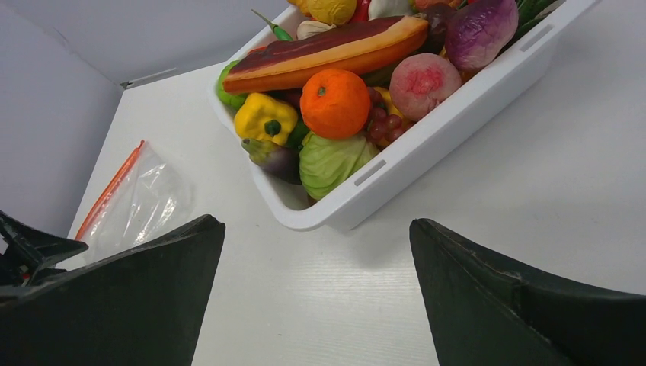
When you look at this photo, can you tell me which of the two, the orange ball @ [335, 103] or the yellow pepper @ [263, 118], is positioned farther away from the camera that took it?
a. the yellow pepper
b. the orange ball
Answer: a
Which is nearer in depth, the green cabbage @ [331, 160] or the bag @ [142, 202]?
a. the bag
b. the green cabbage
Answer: b
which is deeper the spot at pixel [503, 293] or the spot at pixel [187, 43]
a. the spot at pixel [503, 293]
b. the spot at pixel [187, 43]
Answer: b
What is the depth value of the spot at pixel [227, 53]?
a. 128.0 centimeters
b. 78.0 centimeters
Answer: b
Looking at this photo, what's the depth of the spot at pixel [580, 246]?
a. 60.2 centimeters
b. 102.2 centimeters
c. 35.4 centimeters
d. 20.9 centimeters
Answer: c
